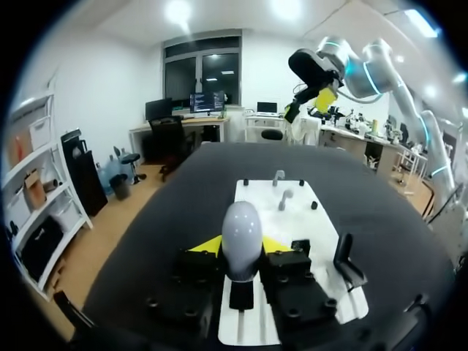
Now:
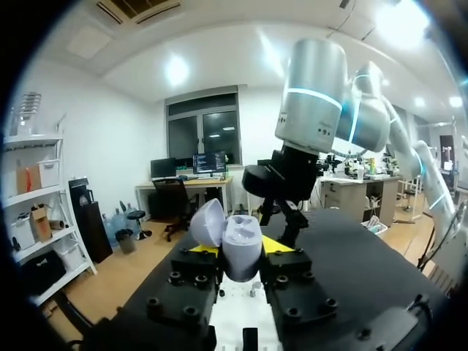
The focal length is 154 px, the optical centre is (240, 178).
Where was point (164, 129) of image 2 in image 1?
[160, 71]
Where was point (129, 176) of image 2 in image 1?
[123, 120]
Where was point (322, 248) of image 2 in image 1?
[337, 175]
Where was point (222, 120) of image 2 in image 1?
[223, 62]
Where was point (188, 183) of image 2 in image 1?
[184, 122]
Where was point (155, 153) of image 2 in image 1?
[150, 94]
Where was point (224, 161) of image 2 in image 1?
[223, 100]
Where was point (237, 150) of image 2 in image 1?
[236, 91]
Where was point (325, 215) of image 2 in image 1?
[330, 152]
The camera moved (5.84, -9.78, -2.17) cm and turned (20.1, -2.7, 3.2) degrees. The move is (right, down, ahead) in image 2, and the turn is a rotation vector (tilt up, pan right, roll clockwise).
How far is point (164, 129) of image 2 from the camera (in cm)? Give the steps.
In image 1: (160, 71)
Lens distortion: too large to triangulate
Estimated depth ≈ 298.7 cm
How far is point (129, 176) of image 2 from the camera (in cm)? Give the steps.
In image 1: (123, 120)
Lens distortion: too large to triangulate
Estimated depth ≈ 210.6 cm
